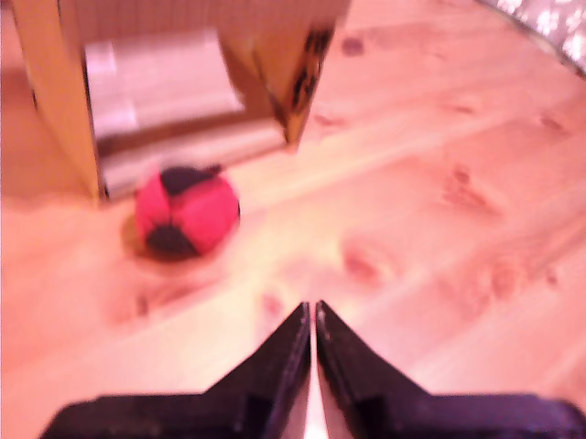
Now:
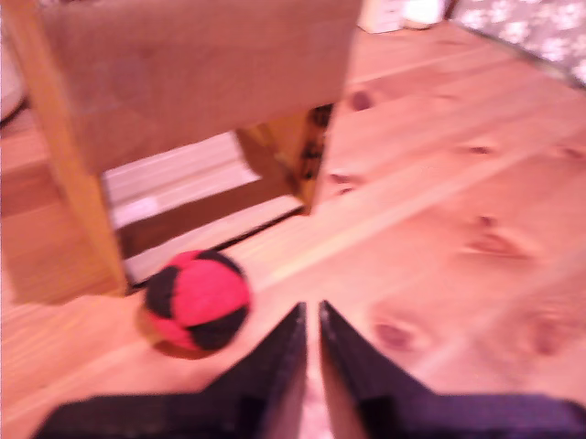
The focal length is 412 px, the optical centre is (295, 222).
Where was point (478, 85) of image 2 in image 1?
[470, 48]
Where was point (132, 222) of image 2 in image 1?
[108, 136]
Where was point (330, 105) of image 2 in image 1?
[328, 32]
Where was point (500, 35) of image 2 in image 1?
[499, 3]
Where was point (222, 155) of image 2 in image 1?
[208, 78]
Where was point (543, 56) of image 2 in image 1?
[538, 28]
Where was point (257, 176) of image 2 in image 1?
[244, 107]
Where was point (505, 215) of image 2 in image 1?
[481, 172]
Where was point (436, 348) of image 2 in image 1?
[401, 283]
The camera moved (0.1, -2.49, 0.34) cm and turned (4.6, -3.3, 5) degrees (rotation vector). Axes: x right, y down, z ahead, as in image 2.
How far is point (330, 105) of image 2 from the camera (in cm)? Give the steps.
Same point in image 1: (328, 32)
Lens distortion: small
Corrected for the turn = (328, 32) rotated by (-4.6, 3.3, -5) degrees = (336, 67)
Shift in y = 67 - 105 = -38 px
Pixels from centre = 67 - 222 = -155 px
Depth = (focal length · move down - pixels from centre · move ahead) / shift = (412 · (-2.49) - (-155) · 0.34) / (-38) = (-1025.88 - (-52.7)) / (-38) = -973.18 / (-38) = 25.6 cm
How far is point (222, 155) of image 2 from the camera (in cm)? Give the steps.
Same point in image 1: (208, 78)
Lens distortion: small
Corrected for the turn = (208, 78) rotated by (-4.6, 3.3, -5) degrees = (224, 122)
Shift in y = 122 - 155 = -33 px
Pixels from centre = 122 - 222 = -100 px
Depth = (focal length · move down - pixels from centre · move ahead) / shift = (412 · (-2.49) - (-100) · 0.34) / (-33) = (-1025.88 - (-34)) / (-33) = -991.88 / (-33) = 30.1 cm
